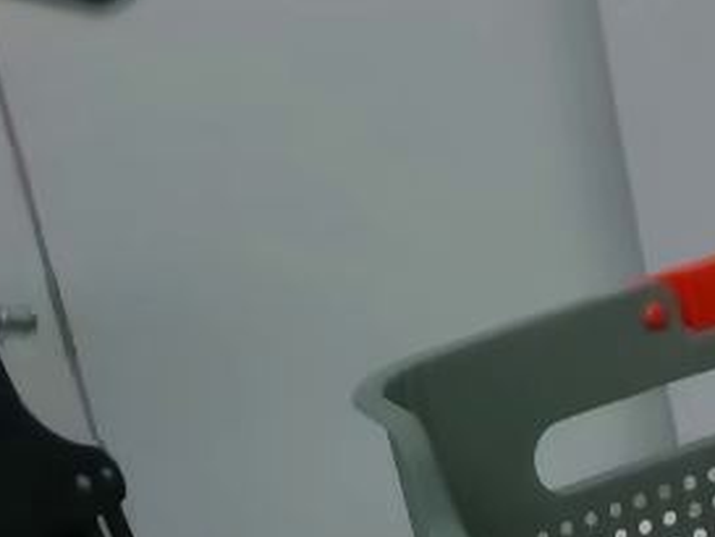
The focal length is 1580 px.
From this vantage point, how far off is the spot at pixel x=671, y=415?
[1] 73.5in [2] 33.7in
2
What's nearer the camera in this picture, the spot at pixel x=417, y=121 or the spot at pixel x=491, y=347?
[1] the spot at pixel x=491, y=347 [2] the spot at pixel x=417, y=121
1
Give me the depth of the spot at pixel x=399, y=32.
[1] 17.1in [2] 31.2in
2
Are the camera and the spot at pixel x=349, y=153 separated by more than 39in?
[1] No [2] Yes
1
